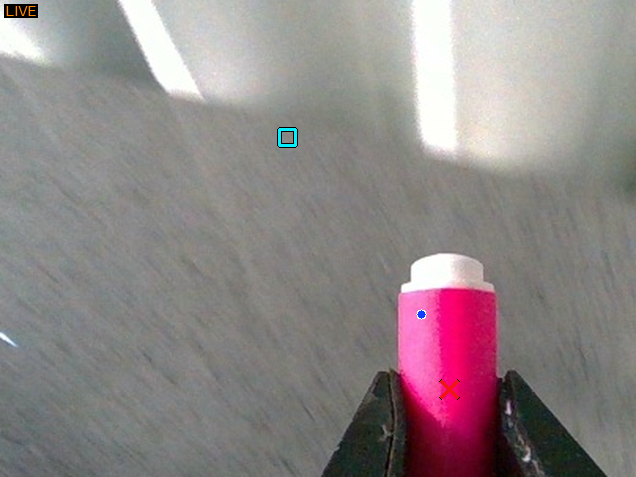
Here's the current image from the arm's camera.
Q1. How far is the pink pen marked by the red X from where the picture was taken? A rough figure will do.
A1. 9 cm

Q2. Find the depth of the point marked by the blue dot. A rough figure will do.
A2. 9 cm

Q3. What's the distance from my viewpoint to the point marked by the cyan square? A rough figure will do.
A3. 34 cm

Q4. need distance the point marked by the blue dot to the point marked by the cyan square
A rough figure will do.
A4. 26 cm

